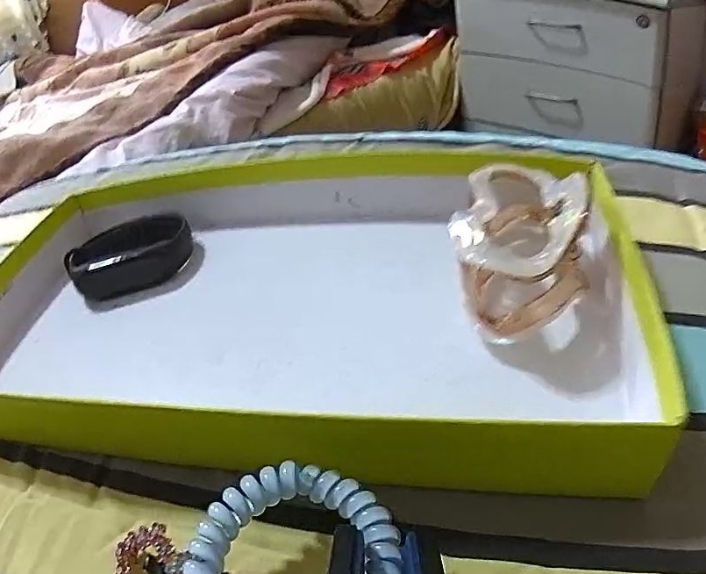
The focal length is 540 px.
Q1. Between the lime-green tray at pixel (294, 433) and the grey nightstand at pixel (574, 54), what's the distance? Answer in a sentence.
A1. distance from the lime-green tray at pixel (294, 433) to the grey nightstand at pixel (574, 54) is roughly 90.0 cm

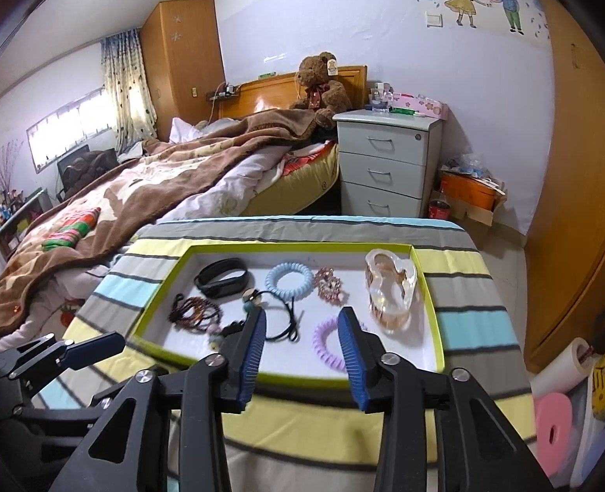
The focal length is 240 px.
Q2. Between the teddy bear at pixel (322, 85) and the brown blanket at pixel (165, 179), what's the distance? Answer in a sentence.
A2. distance from the teddy bear at pixel (322, 85) to the brown blanket at pixel (165, 179) is roughly 85.9 cm

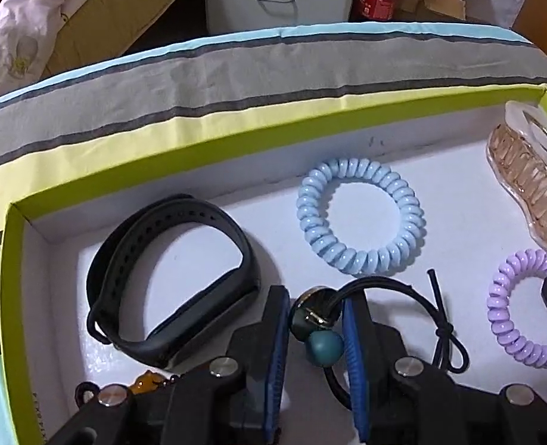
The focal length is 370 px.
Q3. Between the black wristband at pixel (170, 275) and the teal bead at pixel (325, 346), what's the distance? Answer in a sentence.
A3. distance from the black wristband at pixel (170, 275) to the teal bead at pixel (325, 346) is roughly 6.4 cm

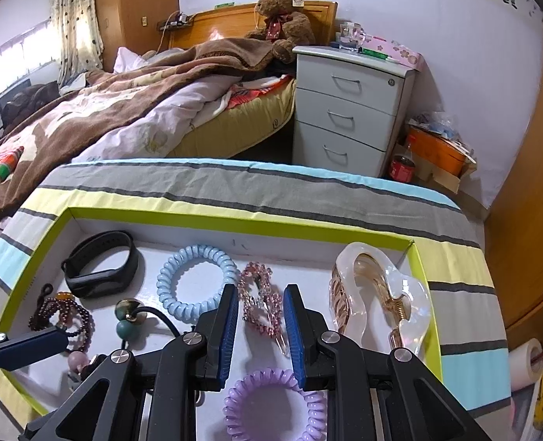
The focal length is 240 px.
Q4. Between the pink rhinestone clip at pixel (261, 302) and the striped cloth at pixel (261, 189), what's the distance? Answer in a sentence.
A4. distance from the pink rhinestone clip at pixel (261, 302) to the striped cloth at pixel (261, 189) is roughly 11.3 cm

